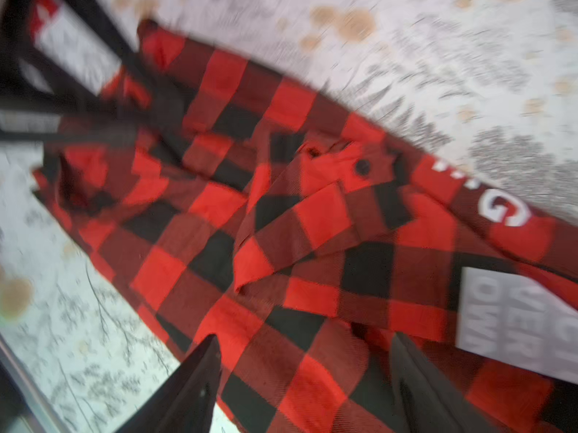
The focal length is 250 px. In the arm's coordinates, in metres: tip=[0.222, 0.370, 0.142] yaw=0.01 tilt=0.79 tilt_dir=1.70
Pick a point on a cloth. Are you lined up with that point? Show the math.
Cloth: pixel (289, 234)
Spot straight below the gripper: (318, 321)
Offset right in the image ≈ -0.020 m
Offset up in the image ≈ 0.060 m
Image right, in the arm's axes = (cos(yaw), sin(yaw)) = (cos(0.01), sin(0.01)) = (1.000, 0.010)
Image up, in the arm's axes = (-sin(yaw), cos(yaw)) = (-0.010, 1.000)
Move = offset right × image right + offset up × image up = -0.020 × (1.000, 0.010) + 0.060 × (-0.010, 1.000) = (-0.021, 0.060) m
Target = tip + move = (0.222, 0.370) + (-0.021, 0.060) = (0.201, 0.430) m
Distance to move = √((-0.021)² + 0.060²) = 0.064 m
Lined up (within 0.02 m)? 0.064 ≥ 0.02, so no
